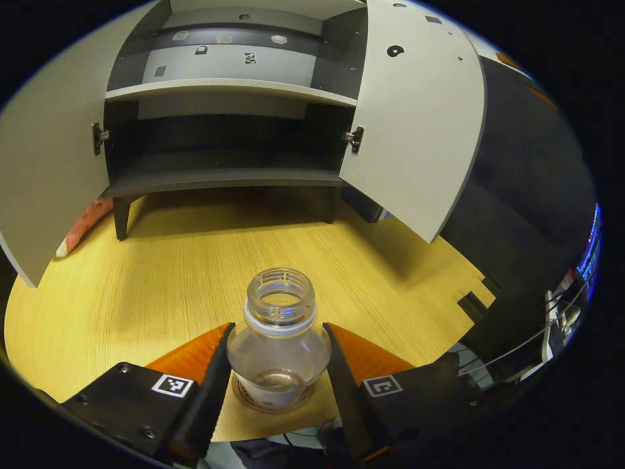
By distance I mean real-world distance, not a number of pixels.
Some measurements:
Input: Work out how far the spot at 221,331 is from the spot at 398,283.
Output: Best guess: 32.0 centimeters.
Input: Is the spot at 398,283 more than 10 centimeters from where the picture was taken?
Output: yes
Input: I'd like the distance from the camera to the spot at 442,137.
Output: Depth: 21.1 centimeters.
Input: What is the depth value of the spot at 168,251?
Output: Approximately 30.2 centimeters.
